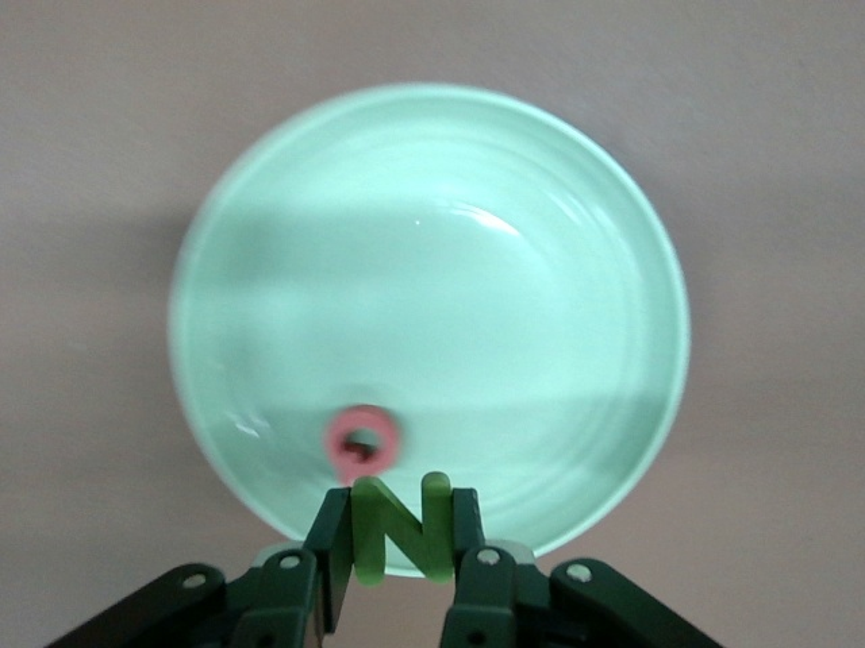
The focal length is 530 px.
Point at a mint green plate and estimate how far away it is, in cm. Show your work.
Position in the image: (427, 253)
Edge pixels: (173, 298), (688, 332)
Size in pixels = sqrt((688 - 173)^2 + (332 - 298)^2) = 516 px
Actual size: about 19.4 cm
Depth = focal length * actual size / size in pixels = 530 * 19.4 / 516 = 19.9 cm
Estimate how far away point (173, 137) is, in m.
0.207
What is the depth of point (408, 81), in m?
0.201
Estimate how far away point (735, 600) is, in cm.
25.5
